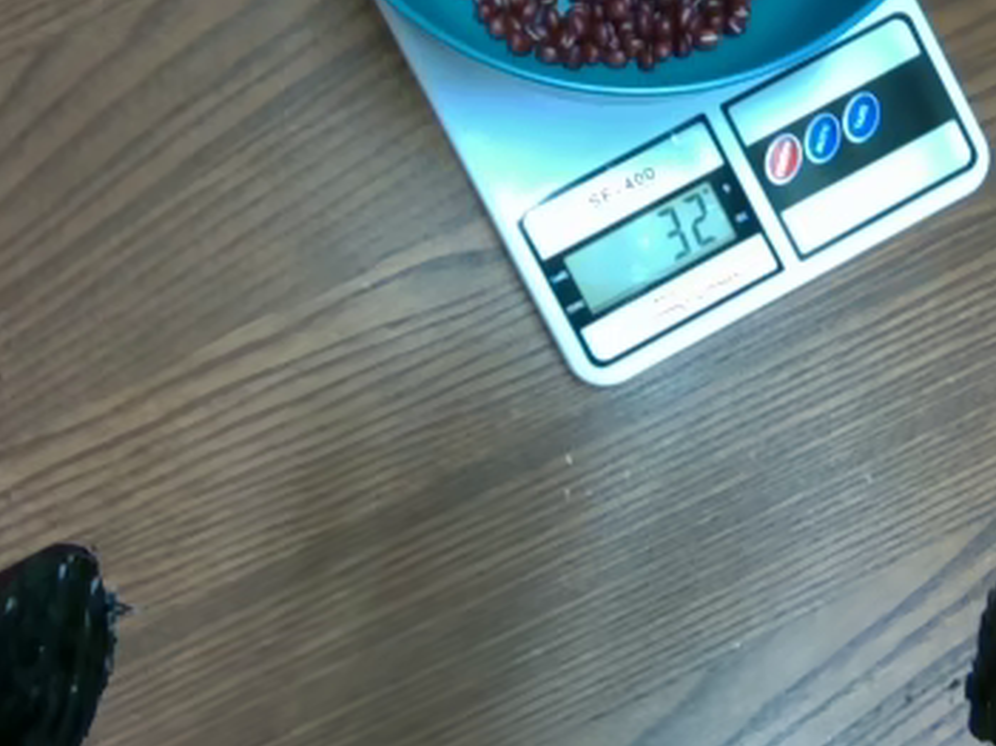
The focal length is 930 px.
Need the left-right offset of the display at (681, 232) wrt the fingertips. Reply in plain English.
Measured sideways from the fingers, the position of the display at (681, 232) is 38 millimeters right.
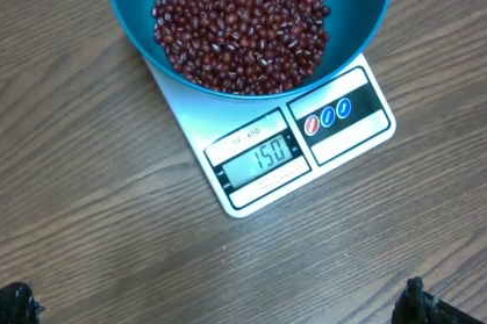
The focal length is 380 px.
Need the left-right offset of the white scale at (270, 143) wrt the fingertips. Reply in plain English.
Measured sideways from the fingers, the position of the white scale at (270, 143) is 38 millimeters right.
